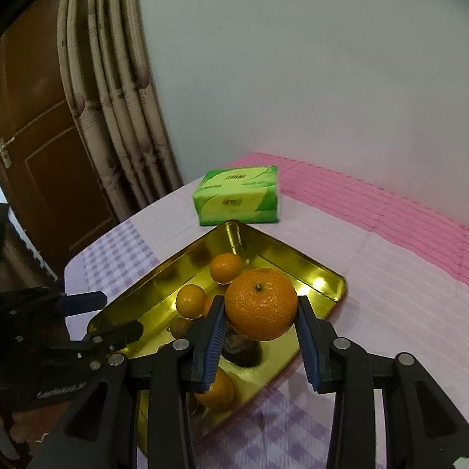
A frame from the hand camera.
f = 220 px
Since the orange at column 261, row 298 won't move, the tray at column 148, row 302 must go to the right in the image to meet it.
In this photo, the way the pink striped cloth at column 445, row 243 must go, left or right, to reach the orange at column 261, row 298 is left.
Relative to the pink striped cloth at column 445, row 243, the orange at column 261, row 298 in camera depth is closer.
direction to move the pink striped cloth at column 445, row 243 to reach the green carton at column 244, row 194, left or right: left
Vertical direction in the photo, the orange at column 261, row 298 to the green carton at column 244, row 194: up.
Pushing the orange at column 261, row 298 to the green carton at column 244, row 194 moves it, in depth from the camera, farther
